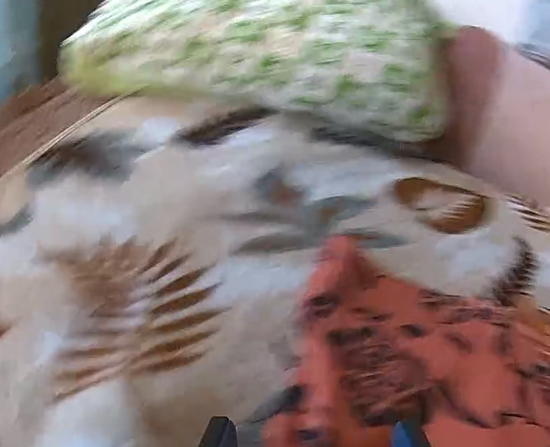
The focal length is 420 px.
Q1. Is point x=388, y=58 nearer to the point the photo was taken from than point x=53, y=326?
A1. No.

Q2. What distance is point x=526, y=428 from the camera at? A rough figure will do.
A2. 8 inches.

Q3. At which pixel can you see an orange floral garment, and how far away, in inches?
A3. x=502, y=397, 9 inches

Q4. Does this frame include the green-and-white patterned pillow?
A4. Yes.

